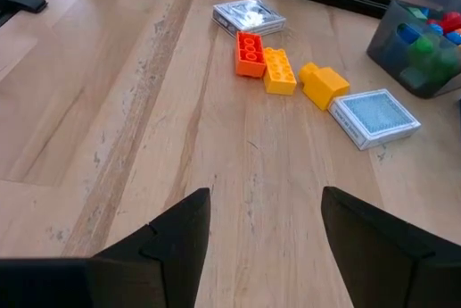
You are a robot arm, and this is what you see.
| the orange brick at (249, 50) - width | 1.4 inches |
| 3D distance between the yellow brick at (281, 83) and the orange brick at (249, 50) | 2.4 inches |
